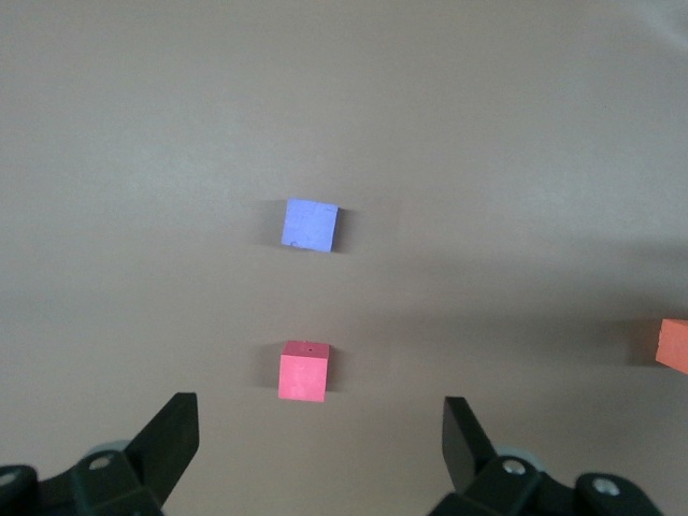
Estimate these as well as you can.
1. After applying np.flipud to the image, which would appear lower, the purple-blue cube at column 309, row 223 or the pinkish-red cube at column 304, row 359?
A) the pinkish-red cube B) the purple-blue cube
B) the purple-blue cube
2. To line the pinkish-red cube at column 304, row 359 up vertically with the orange block at column 672, row 354 in the picture, must the pinkish-red cube at column 304, row 359 slide to the left?
A) yes B) no
B) no
3. Is it accurate to tell a viewer of this photo that the pinkish-red cube at column 304, row 359 sits on the right side of the orange block at column 672, row 354?
A) no B) yes
A) no
